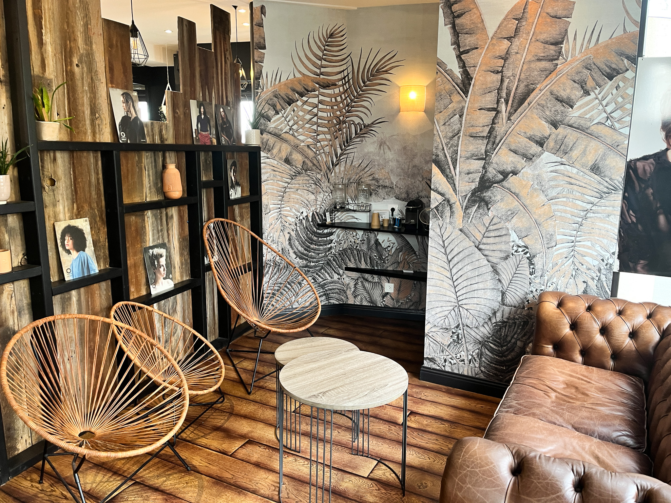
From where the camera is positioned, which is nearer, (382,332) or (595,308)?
(595,308)

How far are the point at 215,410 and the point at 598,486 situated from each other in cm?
223

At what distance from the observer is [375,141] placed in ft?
14.6

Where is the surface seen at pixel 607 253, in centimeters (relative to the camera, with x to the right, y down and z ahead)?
(152, 1, 283)

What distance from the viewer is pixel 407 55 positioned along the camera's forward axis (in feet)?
13.8

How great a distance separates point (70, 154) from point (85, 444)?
4.69 feet

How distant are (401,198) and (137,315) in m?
2.42

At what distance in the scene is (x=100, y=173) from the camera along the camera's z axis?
9.00 ft

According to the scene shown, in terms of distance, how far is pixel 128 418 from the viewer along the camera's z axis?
8.05 ft

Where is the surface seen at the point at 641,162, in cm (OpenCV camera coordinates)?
(165, -48, 273)

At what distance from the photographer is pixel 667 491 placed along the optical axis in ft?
4.16

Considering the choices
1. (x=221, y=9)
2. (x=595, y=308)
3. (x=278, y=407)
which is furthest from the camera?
(x=221, y=9)

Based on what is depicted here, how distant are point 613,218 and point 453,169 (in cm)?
92

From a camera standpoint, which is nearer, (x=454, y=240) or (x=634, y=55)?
(x=634, y=55)

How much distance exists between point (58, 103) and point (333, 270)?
273 cm

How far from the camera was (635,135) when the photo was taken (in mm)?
2705

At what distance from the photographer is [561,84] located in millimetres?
2742

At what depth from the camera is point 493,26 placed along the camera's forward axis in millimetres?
2822

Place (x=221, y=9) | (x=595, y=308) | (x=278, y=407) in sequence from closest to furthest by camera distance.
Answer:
(x=278, y=407)
(x=595, y=308)
(x=221, y=9)

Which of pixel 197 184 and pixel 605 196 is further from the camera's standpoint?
pixel 197 184

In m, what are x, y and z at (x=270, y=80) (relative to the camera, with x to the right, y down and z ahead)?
(-0.53, -1.39, 4.12)

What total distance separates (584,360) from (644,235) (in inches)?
30.9

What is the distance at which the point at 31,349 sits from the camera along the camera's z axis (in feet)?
7.45
